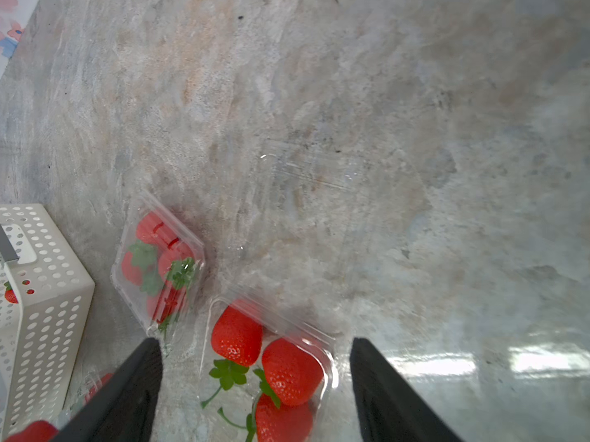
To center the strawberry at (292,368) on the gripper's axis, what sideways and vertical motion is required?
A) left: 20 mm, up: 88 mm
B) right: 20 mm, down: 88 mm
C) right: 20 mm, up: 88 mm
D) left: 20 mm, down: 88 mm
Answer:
B
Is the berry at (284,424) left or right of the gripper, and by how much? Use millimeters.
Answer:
right: 16 mm
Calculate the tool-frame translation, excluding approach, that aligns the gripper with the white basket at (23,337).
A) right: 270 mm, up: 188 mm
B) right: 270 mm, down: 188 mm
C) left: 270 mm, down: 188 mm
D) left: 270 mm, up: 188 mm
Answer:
C
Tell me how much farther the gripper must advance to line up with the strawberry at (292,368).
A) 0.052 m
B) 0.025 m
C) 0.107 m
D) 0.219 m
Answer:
A
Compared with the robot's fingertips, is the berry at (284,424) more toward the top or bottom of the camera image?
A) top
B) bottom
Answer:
B
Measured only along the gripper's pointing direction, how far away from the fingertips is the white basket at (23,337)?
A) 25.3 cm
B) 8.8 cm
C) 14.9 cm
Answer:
C
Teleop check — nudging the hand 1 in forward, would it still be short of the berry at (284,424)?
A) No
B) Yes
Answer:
B
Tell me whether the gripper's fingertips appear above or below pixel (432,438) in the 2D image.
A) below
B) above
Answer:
B
